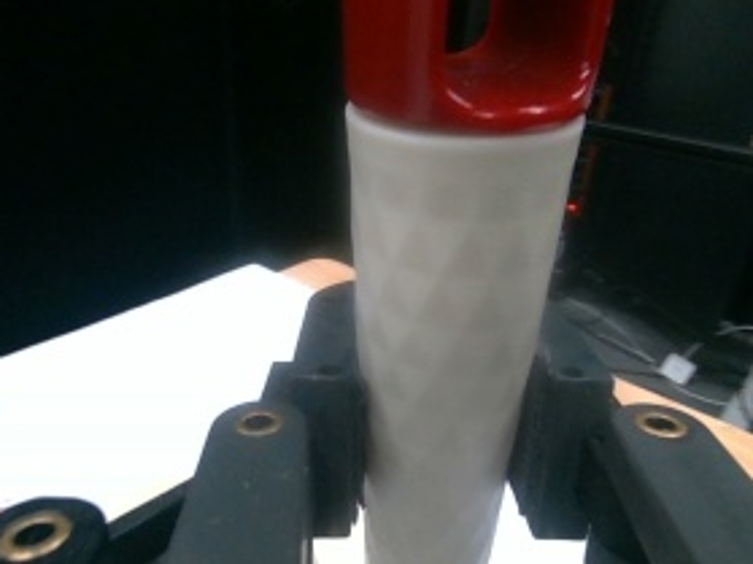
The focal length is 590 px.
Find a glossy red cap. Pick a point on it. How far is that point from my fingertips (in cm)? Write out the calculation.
Where the fingertips would meet: pixel (423, 349), depth ~ 11.2 cm
Glossy red cap: pixel (511, 85), depth ~ 5.8 cm
Forward = object depth - fingertip depth = 5.8 - 11.2 = -5.4 cm
Right of the fingertips ~ 0.4 cm
Down from the fingertips ~ -2.9 cm
Distance = sqrt(forward**2 + right**2 + down**2) = sqrt((-5.4)**2 + 0.4**2 + (-2.9)**2) = 6.1 cm
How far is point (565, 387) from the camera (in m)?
0.076
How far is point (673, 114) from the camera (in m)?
1.638
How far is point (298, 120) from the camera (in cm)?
139.0
